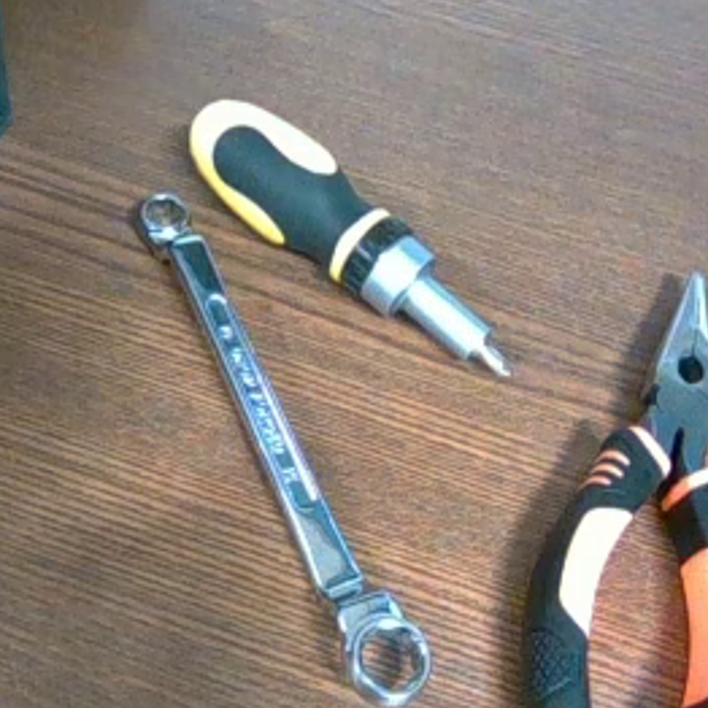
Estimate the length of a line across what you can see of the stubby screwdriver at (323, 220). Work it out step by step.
Real size ≈ 11.9 cm
Endpoints: (199, 111), (500, 374)
Apparent size = √((500 − 199)² + (374 − 111)²) = 400 px
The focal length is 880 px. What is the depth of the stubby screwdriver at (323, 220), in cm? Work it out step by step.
Distance = focal length × real size / apparent size = 880 × 11.9 / 400 = 26.2 cm
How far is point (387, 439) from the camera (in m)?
0.238
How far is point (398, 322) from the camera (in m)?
0.262
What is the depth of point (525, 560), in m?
0.222
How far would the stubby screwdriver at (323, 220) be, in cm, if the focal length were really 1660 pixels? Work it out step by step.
Distance = focal length × real size / apparent size = 1660 × 11.9 / 400 = 49.4 cm
